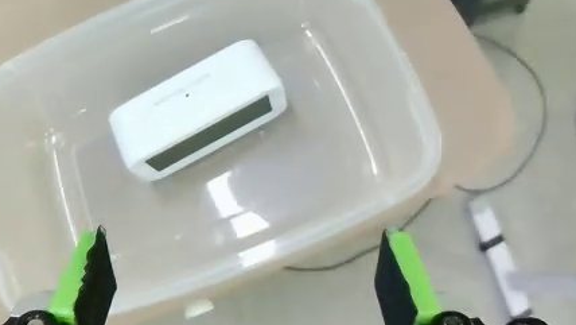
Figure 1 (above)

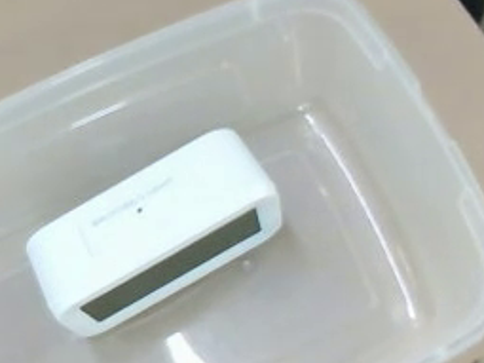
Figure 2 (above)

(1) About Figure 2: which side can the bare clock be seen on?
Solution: left
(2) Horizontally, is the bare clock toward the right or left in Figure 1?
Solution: left
